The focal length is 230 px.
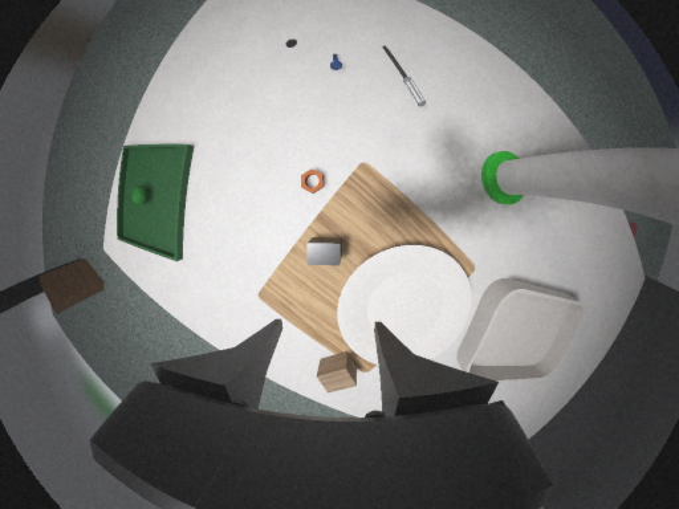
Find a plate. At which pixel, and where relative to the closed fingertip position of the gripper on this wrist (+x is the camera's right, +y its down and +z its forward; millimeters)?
[406, 301], offset (118, 43, 262)

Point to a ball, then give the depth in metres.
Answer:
(141, 195), 0.333 metres

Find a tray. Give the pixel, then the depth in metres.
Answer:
(161, 202), 0.366 metres

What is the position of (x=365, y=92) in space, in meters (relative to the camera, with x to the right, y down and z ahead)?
(0.040, -0.253, 0.303)

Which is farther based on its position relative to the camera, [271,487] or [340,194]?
[340,194]

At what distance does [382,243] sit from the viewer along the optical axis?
35.9cm

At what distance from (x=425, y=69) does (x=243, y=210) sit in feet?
1.267

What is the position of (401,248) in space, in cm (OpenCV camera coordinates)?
(9.1, -0.9, 33.8)

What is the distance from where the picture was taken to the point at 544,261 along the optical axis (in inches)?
13.52

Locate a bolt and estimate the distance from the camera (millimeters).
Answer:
(336, 64), 276 millimeters

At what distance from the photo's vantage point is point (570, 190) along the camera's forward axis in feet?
0.496

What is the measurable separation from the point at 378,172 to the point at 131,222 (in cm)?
53.4

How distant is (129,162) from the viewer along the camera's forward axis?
34.8cm

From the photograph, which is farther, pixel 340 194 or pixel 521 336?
pixel 521 336

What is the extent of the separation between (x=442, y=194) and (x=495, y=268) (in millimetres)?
169

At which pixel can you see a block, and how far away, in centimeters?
[324,251], 32.2 centimeters

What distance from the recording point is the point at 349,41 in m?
0.278

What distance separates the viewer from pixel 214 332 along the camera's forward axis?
43.0cm

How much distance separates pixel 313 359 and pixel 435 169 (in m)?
0.405

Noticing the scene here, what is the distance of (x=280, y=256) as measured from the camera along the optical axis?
377 millimetres

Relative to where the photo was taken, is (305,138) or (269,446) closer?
(269,446)

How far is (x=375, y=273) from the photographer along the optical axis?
36.0 centimetres

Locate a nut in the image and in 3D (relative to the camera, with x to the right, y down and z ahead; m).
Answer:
(305, 180), at (-0.050, -0.109, 0.335)
